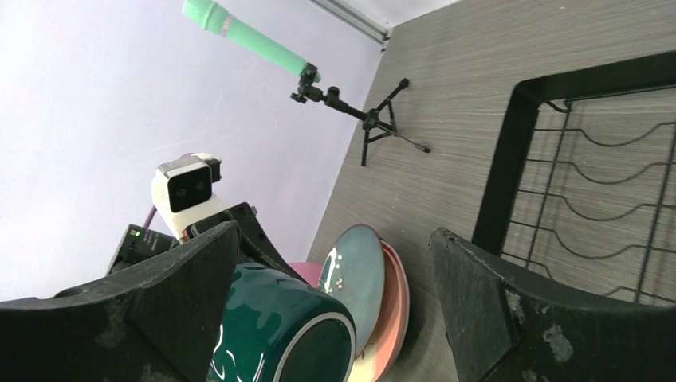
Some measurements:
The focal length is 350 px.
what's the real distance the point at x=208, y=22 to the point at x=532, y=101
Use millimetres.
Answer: 465
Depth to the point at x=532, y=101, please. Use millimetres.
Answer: 374
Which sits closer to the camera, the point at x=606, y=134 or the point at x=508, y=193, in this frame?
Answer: point at x=606, y=134
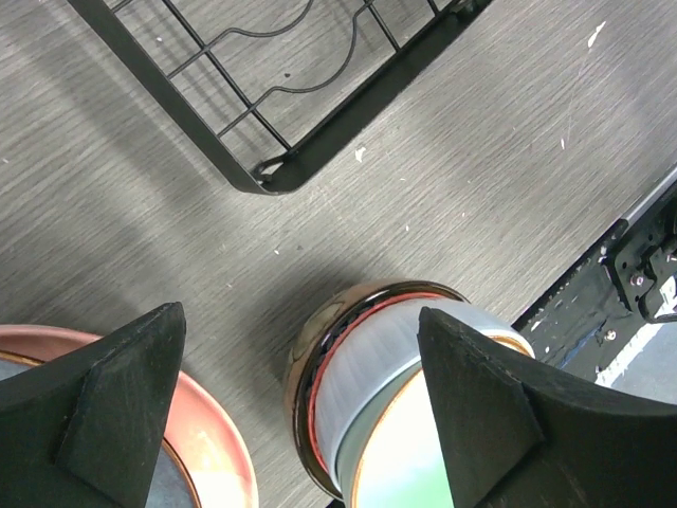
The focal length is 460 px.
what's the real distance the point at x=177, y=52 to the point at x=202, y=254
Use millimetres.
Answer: 108
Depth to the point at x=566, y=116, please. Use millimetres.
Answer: 370
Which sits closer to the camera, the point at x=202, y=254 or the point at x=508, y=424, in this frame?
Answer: point at x=508, y=424
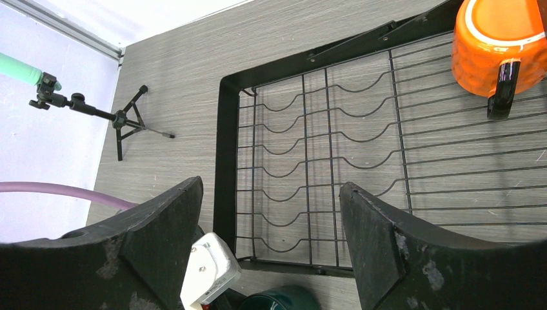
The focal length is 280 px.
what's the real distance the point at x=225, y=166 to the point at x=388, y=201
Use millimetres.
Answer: 237
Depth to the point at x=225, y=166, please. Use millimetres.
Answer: 431
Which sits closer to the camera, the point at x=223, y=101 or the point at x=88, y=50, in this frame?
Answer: point at x=223, y=101
